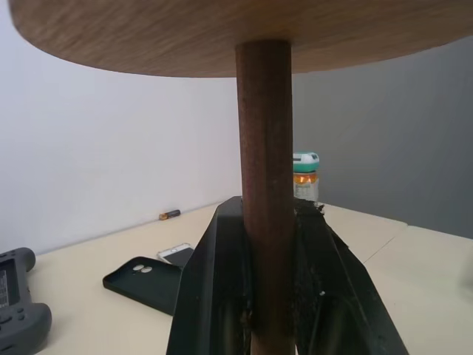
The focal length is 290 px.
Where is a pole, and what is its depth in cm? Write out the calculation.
Location: (264, 148)
Opposite edges: (242, 198), (292, 197)
Span in pixels = √((292 - 242)² + (198 - 197)²) = 50 px
Real span ≈ 1.2 cm
Depth = focal length · real span / span in pixels = 290 · 1.2 / 50 = 7.0 cm
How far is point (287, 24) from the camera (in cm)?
5.8
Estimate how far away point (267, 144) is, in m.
0.07
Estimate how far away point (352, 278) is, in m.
0.06
